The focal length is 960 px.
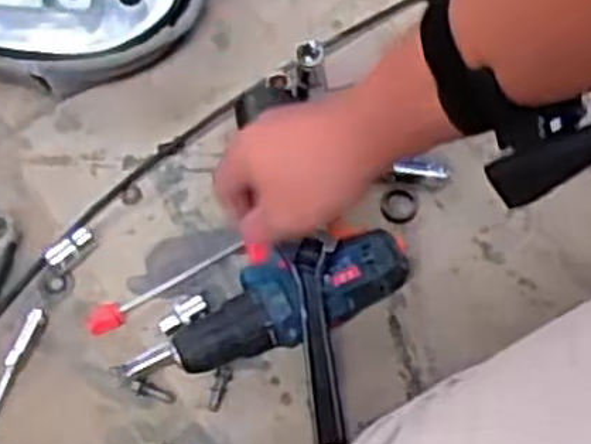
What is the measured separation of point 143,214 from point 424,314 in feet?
0.77

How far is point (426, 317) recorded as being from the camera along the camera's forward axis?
725 millimetres

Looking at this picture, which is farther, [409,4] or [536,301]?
[409,4]

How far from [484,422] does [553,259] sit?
52.6cm

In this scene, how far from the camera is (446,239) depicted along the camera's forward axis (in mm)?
748

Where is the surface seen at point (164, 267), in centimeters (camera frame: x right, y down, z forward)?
(-10.2, 3.7, 75.0)

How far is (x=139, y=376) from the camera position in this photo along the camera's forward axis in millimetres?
704

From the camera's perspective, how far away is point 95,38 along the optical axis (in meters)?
0.81

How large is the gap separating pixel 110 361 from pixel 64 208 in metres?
0.14

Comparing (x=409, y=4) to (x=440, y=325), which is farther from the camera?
(x=409, y=4)

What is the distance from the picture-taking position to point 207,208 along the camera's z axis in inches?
30.04

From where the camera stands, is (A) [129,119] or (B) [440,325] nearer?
(B) [440,325]

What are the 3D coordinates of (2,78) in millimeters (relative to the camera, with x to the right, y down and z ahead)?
(-235, -113, 799)

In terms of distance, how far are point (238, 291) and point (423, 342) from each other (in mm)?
146

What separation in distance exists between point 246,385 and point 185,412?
0.05m

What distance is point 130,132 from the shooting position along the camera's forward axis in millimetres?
802

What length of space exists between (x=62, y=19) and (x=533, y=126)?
1.516ft

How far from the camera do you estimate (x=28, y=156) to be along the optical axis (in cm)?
79.4

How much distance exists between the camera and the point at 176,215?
773mm

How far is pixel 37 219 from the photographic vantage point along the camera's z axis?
77.0 centimetres

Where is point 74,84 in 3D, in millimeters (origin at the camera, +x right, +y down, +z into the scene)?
(-175, -107, 787)
